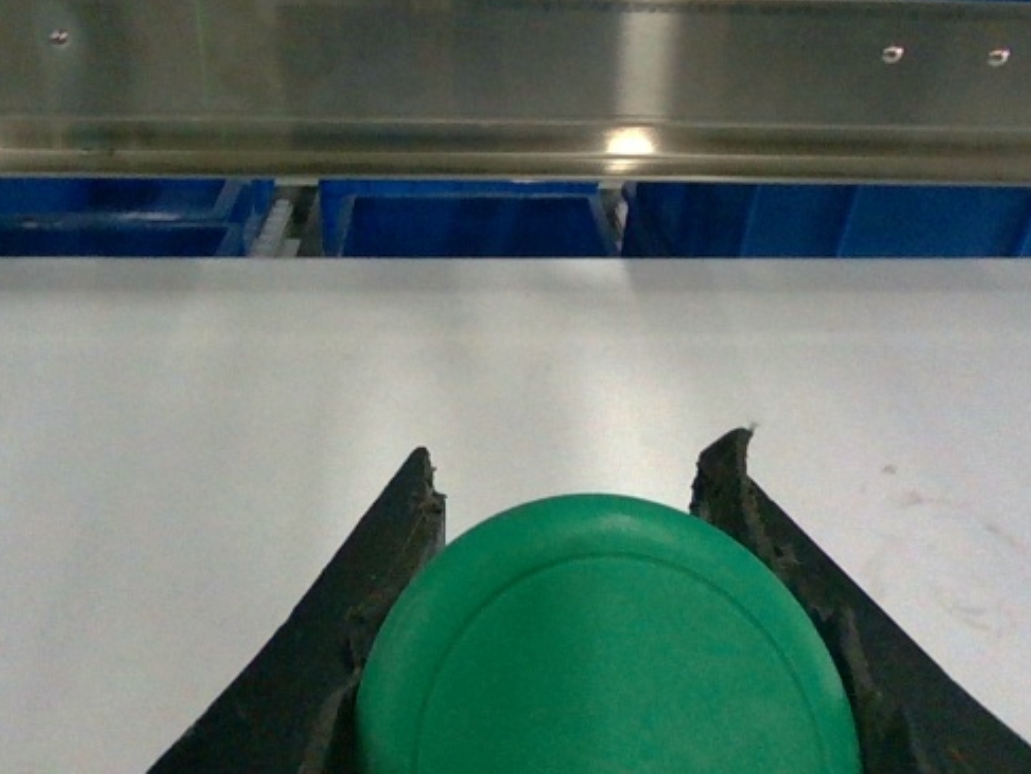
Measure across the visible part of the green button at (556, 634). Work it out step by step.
Physical size ≈ 3.5 cm
Opposite edges: (380, 634), (815, 634)
Apparent size = 815 - 380 = 435 px
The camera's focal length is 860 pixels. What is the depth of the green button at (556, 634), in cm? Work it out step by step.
Depth = focal length * physical size / apparent size = 860 * 3.5 / 435 = 6.9 cm
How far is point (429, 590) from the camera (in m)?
0.070
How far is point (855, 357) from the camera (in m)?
0.480
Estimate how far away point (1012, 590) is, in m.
0.366
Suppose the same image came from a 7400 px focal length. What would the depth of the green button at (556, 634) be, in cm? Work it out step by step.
Depth = focal length * physical size / apparent size = 7400 * 3.5 / 435 = 59.5 cm
